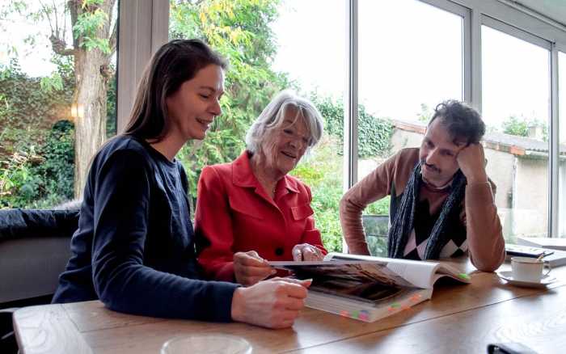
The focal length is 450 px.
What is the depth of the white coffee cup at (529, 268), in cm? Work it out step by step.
Opposite edges: (511, 267), (544, 267)
Actual size ≈ 8.9 cm
Size in pixels = 544 - 511 = 33 px
Depth = focal length × actual size / size in pixels = 450 × 8.9 / 33 = 121.4 cm
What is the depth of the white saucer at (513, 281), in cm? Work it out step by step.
Opposite edges: (497, 275), (555, 281)
Actual size ≈ 15.9 cm
Size in pixels = √((555 - 497)² + (281 - 275)²) = 58 px
Depth = focal length × actual size / size in pixels = 450 × 15.9 / 58 = 123.4 cm
